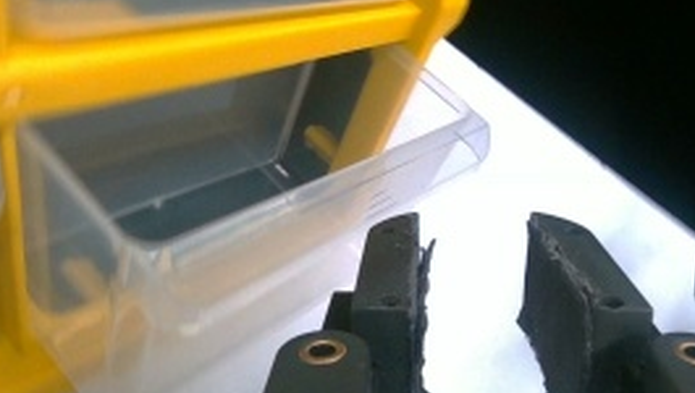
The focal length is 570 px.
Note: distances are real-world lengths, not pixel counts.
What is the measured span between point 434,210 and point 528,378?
102 mm

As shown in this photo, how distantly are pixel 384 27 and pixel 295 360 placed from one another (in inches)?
5.29

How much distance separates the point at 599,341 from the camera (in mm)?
70

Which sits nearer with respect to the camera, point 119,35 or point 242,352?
point 119,35

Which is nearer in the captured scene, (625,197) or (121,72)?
(121,72)

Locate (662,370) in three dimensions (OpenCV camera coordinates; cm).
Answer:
(3.6, 2.0, 6.0)

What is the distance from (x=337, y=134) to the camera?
0.234m

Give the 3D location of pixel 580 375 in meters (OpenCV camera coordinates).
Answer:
(0.031, 0.024, 0.072)

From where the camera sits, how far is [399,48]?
7.64 inches

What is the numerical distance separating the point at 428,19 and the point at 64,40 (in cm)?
11.0

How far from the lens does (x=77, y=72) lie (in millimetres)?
115

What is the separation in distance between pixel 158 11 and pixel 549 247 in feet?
0.301

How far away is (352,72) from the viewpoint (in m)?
0.213

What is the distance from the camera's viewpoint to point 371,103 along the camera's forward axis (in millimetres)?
213

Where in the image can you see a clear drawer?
(263, 197)

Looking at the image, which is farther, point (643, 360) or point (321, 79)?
point (321, 79)

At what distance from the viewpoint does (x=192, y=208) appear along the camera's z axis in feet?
0.793

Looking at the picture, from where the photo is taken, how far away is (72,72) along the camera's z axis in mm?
115
